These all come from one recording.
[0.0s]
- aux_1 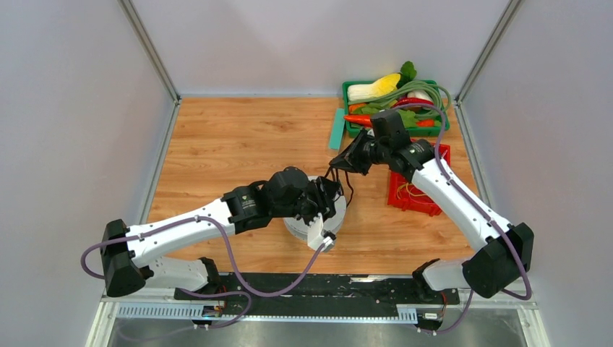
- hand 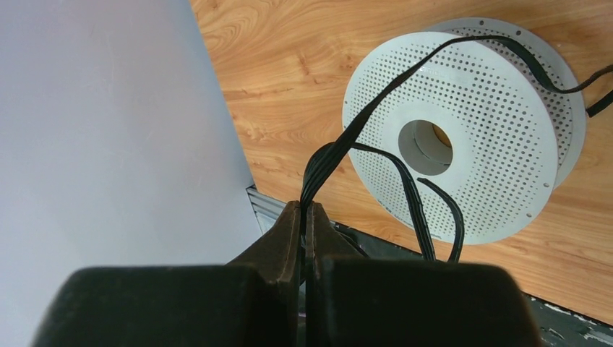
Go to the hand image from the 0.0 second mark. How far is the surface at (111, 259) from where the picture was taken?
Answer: 26.9 inches
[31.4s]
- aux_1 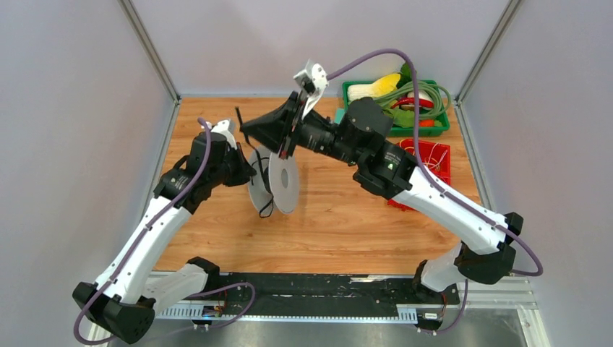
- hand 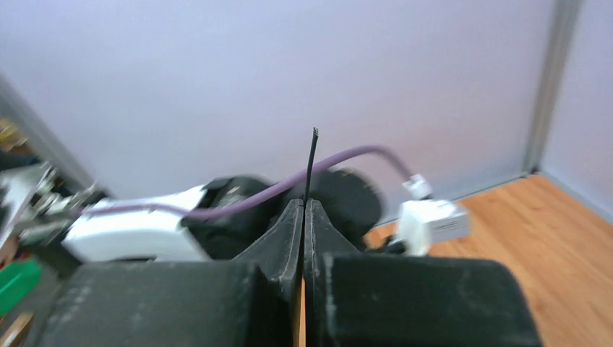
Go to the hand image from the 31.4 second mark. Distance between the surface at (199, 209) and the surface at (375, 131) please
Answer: 19.6 inches
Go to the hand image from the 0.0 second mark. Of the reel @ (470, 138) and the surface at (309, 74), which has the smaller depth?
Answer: the reel @ (470, 138)
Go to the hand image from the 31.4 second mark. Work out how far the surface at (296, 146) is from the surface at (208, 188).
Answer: 15.1 inches
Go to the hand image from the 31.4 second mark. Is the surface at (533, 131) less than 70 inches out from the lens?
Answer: yep
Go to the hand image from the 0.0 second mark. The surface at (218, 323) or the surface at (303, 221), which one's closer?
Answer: the surface at (218, 323)
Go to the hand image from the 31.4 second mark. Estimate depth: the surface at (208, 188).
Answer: 12.4 inches
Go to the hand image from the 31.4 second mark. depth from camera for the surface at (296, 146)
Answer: 26.8 inches
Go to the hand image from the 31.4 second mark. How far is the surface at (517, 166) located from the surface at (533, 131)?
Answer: 4.3 inches
